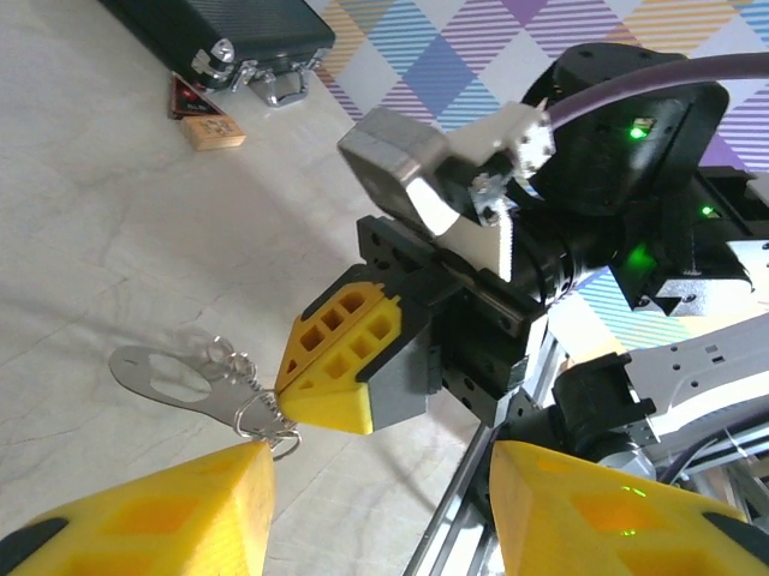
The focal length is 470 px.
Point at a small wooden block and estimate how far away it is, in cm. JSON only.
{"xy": [209, 132], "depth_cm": 44.6}
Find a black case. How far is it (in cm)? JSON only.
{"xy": [222, 45], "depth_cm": 45.4}
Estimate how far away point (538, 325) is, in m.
0.188
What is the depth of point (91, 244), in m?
0.315
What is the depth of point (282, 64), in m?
0.586
